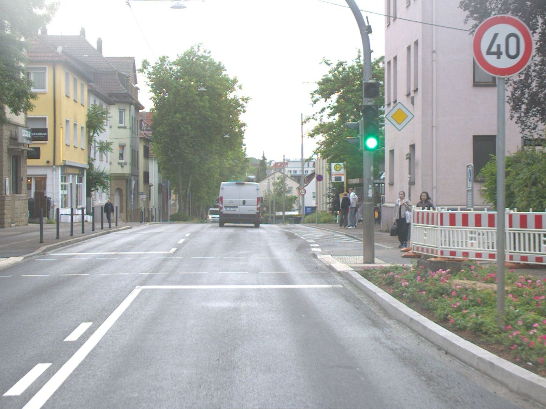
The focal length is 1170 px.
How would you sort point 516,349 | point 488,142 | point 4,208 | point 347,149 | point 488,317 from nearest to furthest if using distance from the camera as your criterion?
1. point 516,349
2. point 488,317
3. point 488,142
4. point 4,208
5. point 347,149

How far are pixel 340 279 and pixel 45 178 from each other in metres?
49.4

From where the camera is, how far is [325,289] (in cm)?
1664

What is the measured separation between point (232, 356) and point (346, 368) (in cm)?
111

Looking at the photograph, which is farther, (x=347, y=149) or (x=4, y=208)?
(x=347, y=149)

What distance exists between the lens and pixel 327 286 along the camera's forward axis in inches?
682

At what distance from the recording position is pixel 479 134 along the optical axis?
38.9 m

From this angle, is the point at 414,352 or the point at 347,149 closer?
the point at 414,352

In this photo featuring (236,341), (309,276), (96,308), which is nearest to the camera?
(236,341)

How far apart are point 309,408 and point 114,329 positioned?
461 cm

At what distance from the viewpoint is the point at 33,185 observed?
53938mm

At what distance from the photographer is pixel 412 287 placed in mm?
15707

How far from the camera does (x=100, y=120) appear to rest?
7689cm

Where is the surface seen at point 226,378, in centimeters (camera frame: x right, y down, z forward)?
(-36, 135, 910)

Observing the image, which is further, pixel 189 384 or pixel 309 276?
pixel 309 276

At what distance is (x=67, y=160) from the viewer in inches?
2579

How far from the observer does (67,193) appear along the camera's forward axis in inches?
2583

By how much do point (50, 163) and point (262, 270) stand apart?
46.6m

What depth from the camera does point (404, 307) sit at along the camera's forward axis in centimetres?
1343

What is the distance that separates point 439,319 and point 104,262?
12.1m

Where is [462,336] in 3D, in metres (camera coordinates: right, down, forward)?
(1.74, 1.20, 10.74)

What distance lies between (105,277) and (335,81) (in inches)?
1917

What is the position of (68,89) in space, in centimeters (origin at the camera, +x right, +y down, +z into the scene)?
(-1145, -642, 6540)
